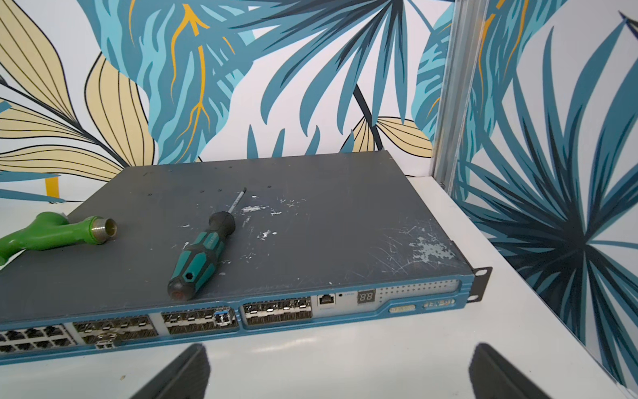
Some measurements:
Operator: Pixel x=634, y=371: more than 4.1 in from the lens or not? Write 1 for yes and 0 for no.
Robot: 1
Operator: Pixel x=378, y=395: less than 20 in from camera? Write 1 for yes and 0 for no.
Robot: 1
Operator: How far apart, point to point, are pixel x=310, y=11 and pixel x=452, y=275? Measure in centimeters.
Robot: About 38.5 cm apart.
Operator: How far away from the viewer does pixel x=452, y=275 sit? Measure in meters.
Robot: It's 0.237 m away.
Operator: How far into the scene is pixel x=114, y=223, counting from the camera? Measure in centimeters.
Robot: It's 31.2 cm away.
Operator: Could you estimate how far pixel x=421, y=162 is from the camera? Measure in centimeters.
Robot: It's about 52.1 cm away.
